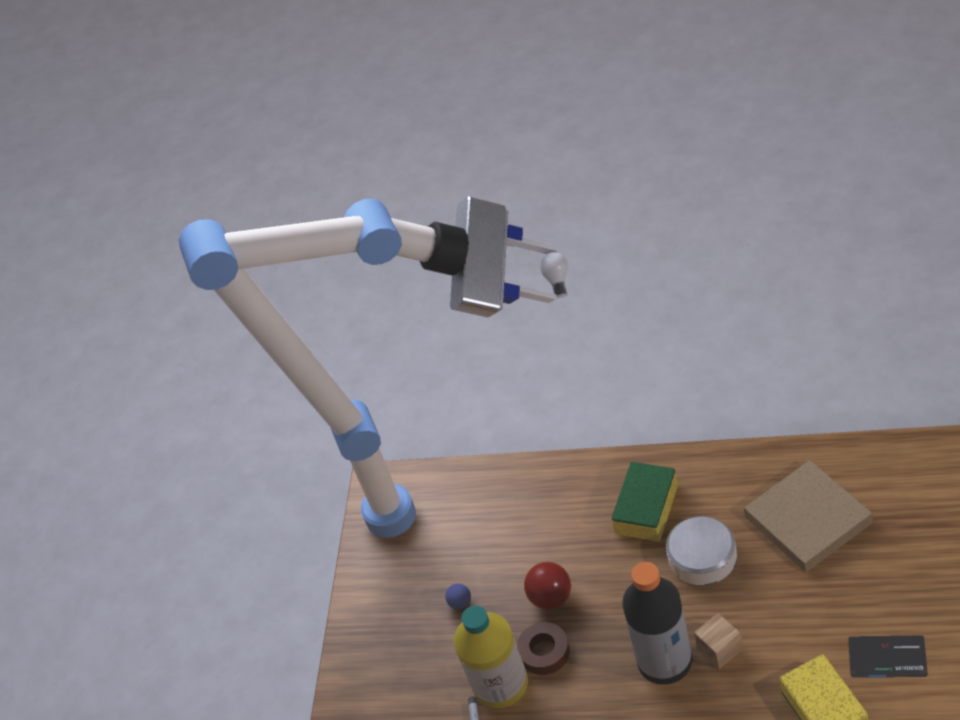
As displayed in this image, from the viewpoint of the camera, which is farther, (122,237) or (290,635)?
(122,237)

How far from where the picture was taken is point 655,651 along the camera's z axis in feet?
5.722

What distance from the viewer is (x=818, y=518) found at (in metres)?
1.882

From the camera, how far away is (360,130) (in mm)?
4018

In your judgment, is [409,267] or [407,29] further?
[407,29]

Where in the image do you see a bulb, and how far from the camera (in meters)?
(555, 272), 1.834 meters

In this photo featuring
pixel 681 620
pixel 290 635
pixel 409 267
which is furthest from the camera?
pixel 409 267

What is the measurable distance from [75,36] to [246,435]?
71.31 inches

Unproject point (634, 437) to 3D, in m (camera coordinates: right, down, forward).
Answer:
(0.321, 0.161, 3.160)

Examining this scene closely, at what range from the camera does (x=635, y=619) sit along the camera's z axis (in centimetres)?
170.9

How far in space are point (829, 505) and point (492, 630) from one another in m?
0.463

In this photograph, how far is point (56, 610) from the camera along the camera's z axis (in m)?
3.173

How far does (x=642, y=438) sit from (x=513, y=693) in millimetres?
1395

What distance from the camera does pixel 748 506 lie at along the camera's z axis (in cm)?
191.5

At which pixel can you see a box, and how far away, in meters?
(808, 515), 1.888 meters

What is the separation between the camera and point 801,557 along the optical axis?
6.071ft

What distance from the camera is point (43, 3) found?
15.627 feet

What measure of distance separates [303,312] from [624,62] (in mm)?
1101

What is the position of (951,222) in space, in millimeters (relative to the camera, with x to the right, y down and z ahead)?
(1045, -305, 3373)
